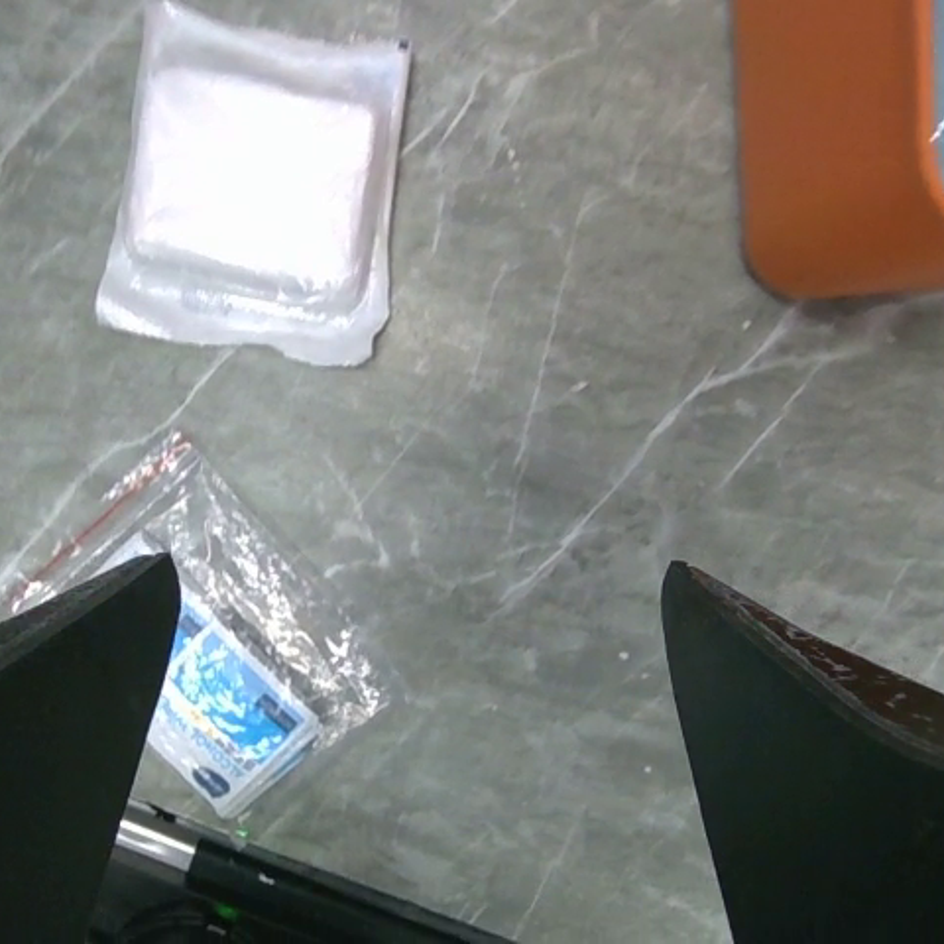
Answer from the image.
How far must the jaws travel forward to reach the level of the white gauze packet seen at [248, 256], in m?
0.151 metres
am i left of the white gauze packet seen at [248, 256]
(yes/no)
no
